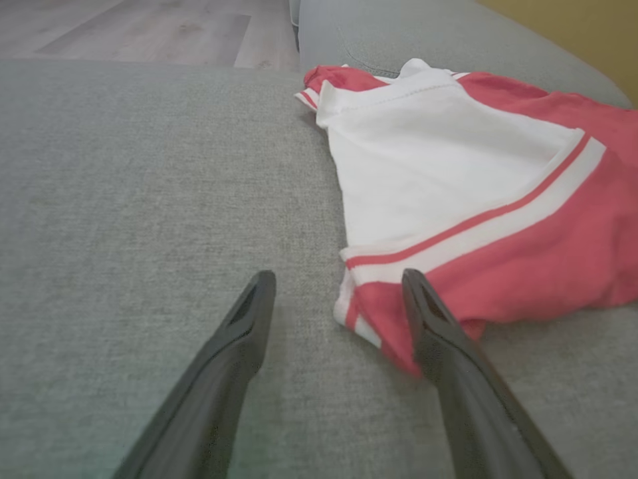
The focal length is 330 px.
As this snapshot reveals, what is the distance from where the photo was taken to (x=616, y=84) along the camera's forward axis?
2.008ft

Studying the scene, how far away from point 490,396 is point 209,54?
5.285 feet

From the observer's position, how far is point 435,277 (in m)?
0.109

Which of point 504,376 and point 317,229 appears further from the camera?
point 317,229

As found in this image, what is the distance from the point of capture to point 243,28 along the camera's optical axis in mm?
1715

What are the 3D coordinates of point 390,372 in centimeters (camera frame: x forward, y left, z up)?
(9.4, -2.1, -4.0)

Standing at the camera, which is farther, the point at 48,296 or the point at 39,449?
the point at 48,296

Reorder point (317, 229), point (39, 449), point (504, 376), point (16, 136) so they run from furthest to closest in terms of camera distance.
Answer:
1. point (16, 136)
2. point (317, 229)
3. point (504, 376)
4. point (39, 449)

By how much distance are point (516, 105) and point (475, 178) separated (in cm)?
16.3

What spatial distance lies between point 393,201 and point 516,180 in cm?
6.4

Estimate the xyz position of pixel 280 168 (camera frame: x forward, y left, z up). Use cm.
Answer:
(15.8, 1.8, 3.4)

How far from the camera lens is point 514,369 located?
98 millimetres

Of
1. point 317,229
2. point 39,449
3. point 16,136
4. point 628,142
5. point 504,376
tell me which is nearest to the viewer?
point 39,449

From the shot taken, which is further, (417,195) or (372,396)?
(417,195)

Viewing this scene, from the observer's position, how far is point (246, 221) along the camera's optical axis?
13.1cm

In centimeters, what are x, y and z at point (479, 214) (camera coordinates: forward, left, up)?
(12.9, -6.5, 1.0)

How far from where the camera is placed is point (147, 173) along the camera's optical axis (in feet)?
0.483

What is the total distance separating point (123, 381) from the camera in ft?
0.283

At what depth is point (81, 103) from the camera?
0.195 m

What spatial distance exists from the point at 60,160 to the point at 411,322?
6.53 inches

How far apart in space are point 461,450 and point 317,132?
167 millimetres

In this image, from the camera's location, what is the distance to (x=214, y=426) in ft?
0.200

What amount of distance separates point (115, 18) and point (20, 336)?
208.1 cm
